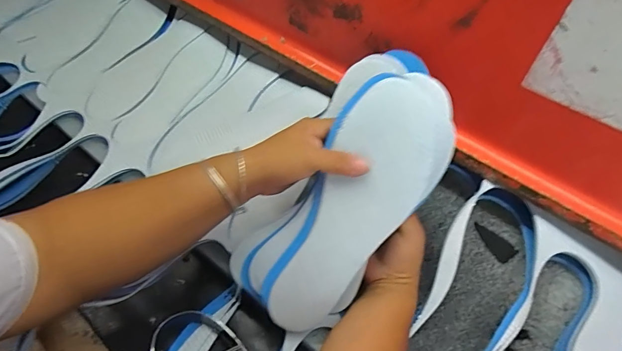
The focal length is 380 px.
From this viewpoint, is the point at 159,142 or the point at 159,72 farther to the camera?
the point at 159,72

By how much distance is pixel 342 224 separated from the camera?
0.385 meters

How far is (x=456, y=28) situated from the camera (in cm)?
39.6

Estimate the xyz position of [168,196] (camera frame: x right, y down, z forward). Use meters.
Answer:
(-0.138, 0.020, 0.370)

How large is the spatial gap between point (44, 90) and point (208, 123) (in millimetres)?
298

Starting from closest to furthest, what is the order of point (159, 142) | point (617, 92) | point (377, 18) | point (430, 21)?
point (617, 92), point (430, 21), point (377, 18), point (159, 142)

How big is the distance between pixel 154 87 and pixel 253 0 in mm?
205

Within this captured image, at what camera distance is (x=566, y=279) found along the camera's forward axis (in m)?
0.475

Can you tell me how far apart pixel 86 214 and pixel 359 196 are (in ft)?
0.836

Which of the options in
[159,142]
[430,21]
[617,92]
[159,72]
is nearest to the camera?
[617,92]

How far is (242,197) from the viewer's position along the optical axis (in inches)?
15.27

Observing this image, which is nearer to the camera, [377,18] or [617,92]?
[617,92]

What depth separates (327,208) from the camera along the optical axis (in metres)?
0.388

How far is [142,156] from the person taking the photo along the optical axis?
54.6 centimetres

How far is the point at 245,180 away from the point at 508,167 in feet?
1.013

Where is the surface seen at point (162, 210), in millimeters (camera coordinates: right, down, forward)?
(-143, 33, 368)

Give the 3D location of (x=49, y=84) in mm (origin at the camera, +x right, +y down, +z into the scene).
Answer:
(-432, -151, 632)

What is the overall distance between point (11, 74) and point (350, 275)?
26.23 inches

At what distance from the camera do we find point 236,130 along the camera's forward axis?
56.9 centimetres

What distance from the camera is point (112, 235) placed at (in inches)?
13.94

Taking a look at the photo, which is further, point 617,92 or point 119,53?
point 119,53

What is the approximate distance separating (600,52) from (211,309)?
482 mm

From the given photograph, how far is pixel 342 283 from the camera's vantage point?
395mm
